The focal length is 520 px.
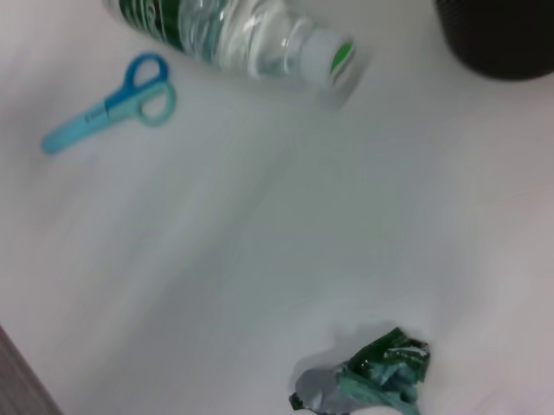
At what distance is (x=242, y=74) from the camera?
0.348 m

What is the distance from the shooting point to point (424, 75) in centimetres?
29.6

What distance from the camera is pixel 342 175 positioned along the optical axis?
0.306 metres

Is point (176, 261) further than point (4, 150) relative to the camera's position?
No

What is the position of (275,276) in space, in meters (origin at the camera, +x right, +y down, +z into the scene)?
(-0.004, 0.040, 0.313)

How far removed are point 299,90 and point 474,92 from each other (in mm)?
103

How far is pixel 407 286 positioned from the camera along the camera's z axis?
0.281 meters

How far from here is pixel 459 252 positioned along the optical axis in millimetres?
273

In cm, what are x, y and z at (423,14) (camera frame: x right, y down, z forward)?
(8.0, -11.1, 30.2)

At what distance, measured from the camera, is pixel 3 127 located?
0.435 meters

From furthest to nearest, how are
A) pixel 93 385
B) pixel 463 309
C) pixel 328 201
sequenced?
1. pixel 93 385
2. pixel 328 201
3. pixel 463 309

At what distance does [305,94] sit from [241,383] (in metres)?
0.179

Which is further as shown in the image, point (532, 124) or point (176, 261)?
point (176, 261)

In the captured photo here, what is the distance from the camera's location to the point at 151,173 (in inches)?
14.32

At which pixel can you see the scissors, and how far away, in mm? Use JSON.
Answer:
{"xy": [107, 104], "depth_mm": 385}

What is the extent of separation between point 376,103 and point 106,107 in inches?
7.90

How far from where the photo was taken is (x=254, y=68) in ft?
1.009
